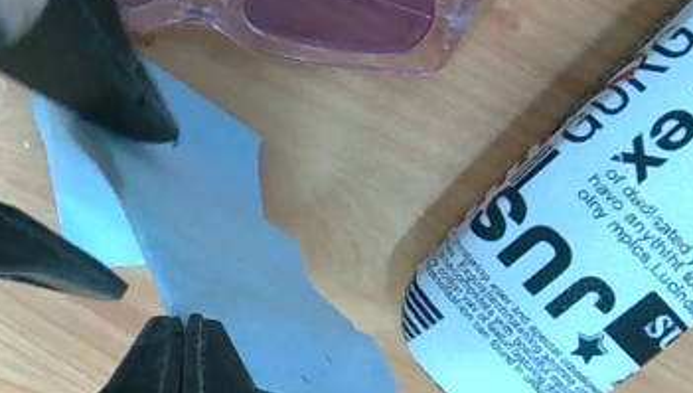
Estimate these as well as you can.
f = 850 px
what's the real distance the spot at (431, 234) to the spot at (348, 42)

0.065 m

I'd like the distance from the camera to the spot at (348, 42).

0.244 m

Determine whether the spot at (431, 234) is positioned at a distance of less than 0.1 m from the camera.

No

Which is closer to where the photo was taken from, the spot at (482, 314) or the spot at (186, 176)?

The spot at (186, 176)

